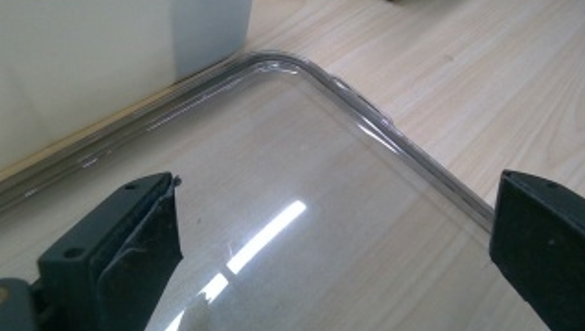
[request] 200 mm — is the surface at (263, 170) closer than that to the camera?
[reply] yep
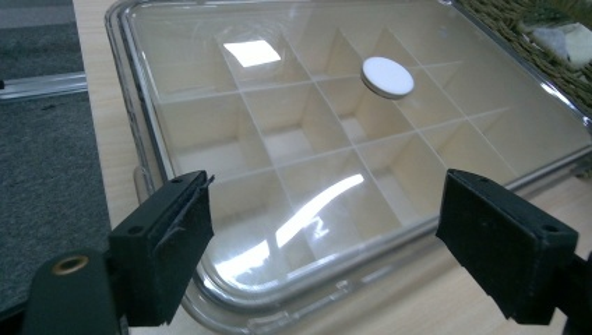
[request] 90 mm — is the surface at (127, 45) closer than that to the camera?
[reply] nope
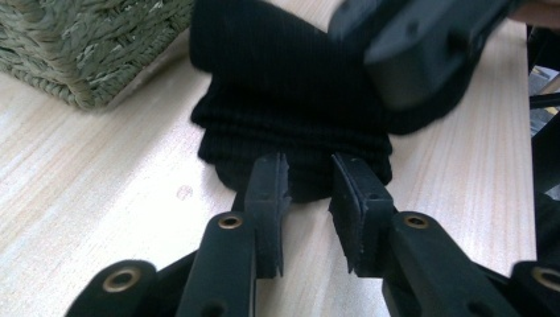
[request] 100 mm — is the sock at pixel (291, 85) closer than that to the camera?
[reply] yep
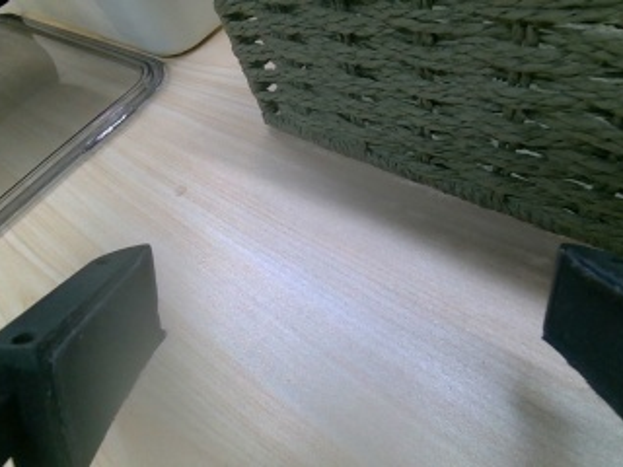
[request] 300 mm — is the green woven basket at pixel (503, 107) closer than that to the camera?
[reply] yep
